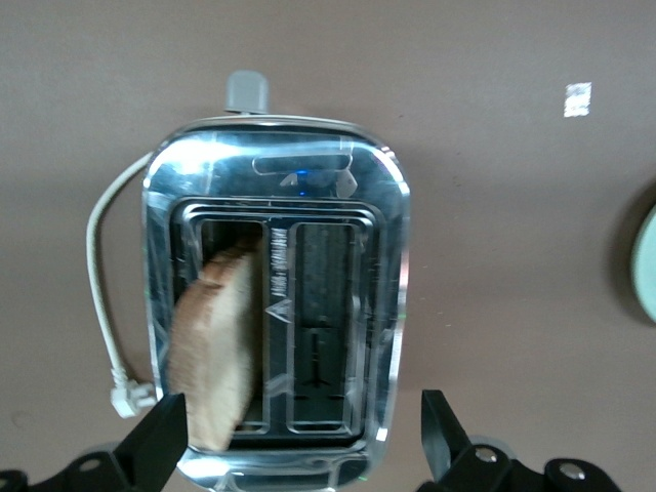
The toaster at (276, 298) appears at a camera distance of 23 centimeters.
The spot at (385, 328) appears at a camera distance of 24 centimeters.
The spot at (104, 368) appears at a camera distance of 43 centimeters.
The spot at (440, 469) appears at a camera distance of 12 centimeters.
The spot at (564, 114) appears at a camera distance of 39 centimeters.
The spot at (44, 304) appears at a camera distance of 41 centimeters.
